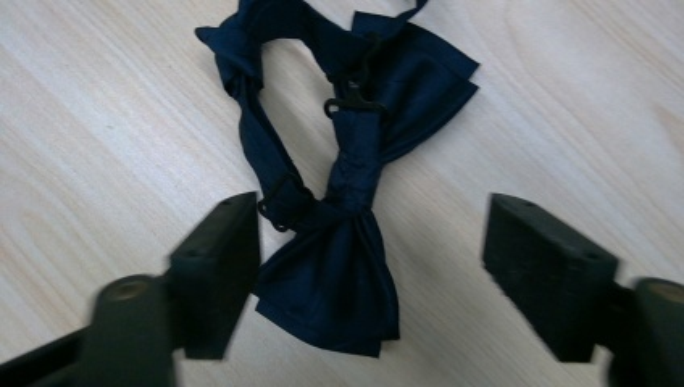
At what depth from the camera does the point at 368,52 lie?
11.3cm

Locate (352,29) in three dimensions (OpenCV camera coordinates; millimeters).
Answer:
(4, -58, 125)

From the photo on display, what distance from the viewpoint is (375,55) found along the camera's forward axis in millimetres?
119

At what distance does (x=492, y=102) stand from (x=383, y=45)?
1.74 inches

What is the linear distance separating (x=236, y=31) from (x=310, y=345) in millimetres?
109

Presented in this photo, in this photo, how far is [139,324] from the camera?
0.054 metres

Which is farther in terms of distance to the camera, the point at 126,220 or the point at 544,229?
the point at 126,220

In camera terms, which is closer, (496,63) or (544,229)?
(544,229)

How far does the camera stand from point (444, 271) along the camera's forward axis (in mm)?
127

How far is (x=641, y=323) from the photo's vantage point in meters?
0.057

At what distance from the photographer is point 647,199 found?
12.2 cm

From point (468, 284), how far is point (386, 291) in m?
0.032

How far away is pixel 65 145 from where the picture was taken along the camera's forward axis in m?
0.138

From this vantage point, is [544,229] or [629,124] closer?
[544,229]

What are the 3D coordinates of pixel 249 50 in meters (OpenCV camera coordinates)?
(-0.027, -0.041, 0.101)

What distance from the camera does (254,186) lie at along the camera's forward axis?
132 mm

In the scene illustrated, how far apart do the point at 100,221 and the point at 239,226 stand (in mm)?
92

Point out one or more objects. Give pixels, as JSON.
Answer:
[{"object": "bow tie", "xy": [339, 194]}]
